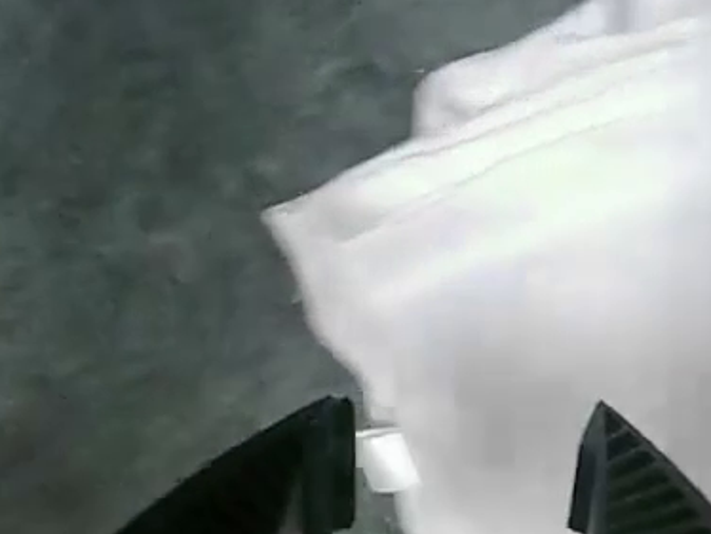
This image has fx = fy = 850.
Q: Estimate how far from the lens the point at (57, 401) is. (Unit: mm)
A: 196
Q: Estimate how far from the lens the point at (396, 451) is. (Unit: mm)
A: 197
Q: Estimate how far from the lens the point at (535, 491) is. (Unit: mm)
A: 199
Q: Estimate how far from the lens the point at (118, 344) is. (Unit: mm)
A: 192
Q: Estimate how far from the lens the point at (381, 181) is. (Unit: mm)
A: 182
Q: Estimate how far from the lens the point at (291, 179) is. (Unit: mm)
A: 182
